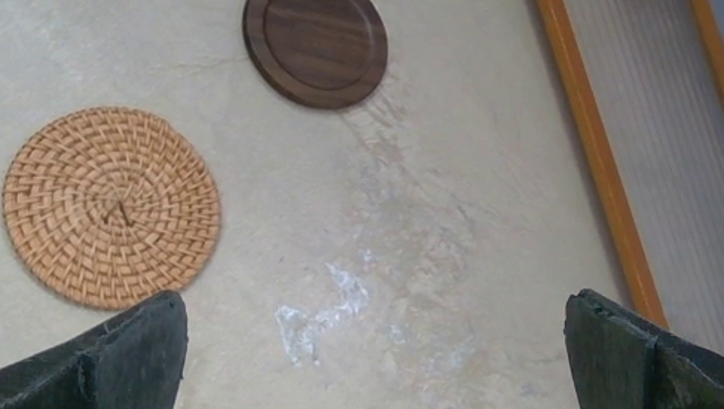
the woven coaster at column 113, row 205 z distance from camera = 31.3cm
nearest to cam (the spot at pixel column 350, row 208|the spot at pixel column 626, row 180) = The spot at pixel column 350, row 208
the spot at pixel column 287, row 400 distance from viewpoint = 33.2cm
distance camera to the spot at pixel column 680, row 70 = 52.5cm
